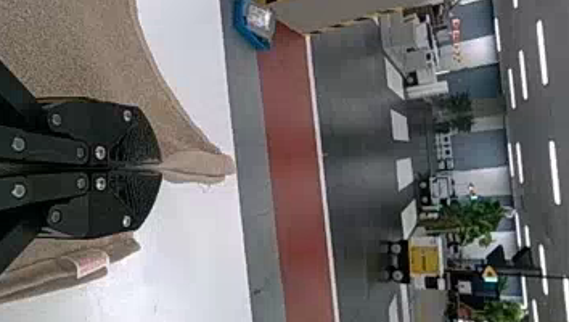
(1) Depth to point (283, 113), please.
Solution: 254 cm.
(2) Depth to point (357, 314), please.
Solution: 358 cm.
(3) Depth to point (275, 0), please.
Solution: 220 cm.
